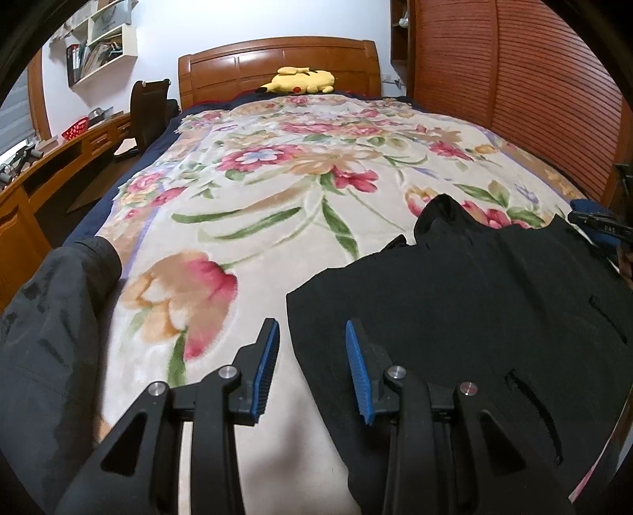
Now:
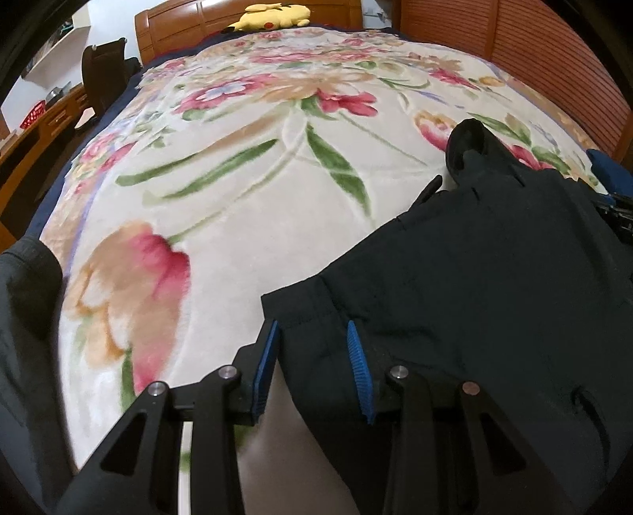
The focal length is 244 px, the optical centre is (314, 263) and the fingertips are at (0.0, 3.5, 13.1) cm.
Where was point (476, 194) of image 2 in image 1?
[428, 247]
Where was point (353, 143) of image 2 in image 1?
[354, 214]
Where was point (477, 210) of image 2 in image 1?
[431, 255]
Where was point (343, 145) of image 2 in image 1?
[347, 215]
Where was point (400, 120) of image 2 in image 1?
[393, 195]
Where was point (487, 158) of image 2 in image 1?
[452, 223]
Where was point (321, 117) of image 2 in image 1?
[334, 192]
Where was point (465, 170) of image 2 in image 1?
[428, 233]
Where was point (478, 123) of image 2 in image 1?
[448, 196]
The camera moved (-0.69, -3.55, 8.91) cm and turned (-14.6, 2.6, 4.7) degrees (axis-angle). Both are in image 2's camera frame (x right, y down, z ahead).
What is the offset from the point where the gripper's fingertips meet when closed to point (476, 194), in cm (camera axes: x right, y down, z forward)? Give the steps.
Match in image 1: (428, 247)
Lens distortion: too large to triangulate
Depth ≈ 14.1 cm
Right of the camera ≈ 11.6 cm
Down from the camera ≈ -4.9 cm
Offset = (right, down, depth) - fingertips = (11.6, -4.9, 14.1) - (0.0, 3.5, 13.1) = (11.6, -8.4, 1.0) cm
Between the fingers? no
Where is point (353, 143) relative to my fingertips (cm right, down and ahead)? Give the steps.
Match in image 1: (354, 214)
Lens distortion: too large to triangulate
Depth ≈ 22.1 cm
Right of the camera ≈ 3.8 cm
Down from the camera ≈ -12.0 cm
Offset = (right, down, depth) - fingertips = (3.8, -12.0, 22.1) - (0.0, 3.5, 13.1) = (3.8, -15.5, 9.0) cm
Between the fingers? no
